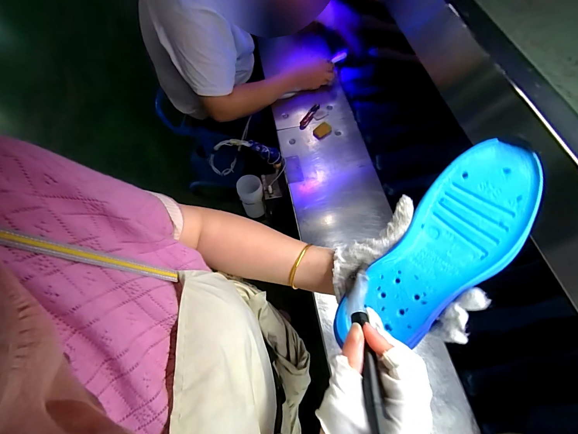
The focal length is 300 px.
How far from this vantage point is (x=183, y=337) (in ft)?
0.728

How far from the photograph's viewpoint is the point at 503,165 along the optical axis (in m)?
0.295

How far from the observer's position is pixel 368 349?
0.821ft

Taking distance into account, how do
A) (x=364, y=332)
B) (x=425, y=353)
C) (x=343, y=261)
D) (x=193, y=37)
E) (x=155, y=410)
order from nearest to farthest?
(x=155, y=410) → (x=364, y=332) → (x=343, y=261) → (x=425, y=353) → (x=193, y=37)

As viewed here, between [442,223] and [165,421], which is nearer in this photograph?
[165,421]

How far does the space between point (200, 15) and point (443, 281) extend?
0.757 meters

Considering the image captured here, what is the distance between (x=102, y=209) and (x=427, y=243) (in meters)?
0.295

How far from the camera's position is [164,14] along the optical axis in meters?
0.710

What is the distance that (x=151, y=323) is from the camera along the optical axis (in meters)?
0.217

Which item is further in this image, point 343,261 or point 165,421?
point 343,261

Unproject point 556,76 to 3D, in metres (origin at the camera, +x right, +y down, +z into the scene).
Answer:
(0.322, -0.169, 0.361)

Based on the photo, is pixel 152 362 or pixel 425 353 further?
pixel 425 353

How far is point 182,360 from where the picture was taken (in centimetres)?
21.4

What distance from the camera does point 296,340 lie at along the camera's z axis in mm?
451

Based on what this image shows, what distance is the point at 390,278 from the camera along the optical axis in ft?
1.032

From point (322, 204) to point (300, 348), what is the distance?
1.355ft

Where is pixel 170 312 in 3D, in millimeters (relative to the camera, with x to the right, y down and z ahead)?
(-89, 71, 224)

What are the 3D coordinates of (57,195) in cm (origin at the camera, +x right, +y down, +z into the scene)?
(-15.1, -1.4, 19.6)

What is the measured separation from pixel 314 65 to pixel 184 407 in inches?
36.29

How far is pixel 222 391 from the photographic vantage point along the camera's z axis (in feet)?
0.733

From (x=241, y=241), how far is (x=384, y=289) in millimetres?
174

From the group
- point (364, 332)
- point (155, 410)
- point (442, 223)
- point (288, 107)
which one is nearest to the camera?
point (155, 410)

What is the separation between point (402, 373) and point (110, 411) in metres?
0.199
